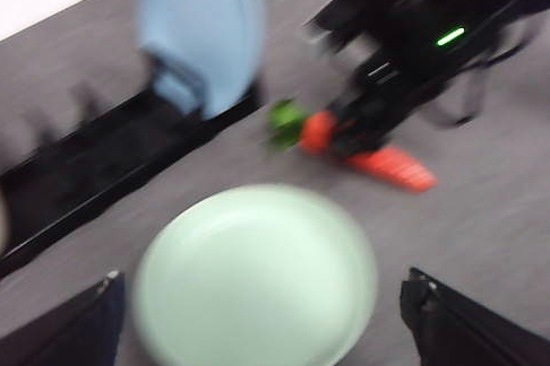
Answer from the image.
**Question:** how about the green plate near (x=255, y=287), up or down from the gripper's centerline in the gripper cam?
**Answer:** down

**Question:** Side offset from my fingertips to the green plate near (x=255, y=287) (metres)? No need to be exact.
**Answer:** left 0.01 m

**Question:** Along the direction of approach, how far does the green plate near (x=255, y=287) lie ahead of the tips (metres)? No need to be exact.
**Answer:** 0.29 m

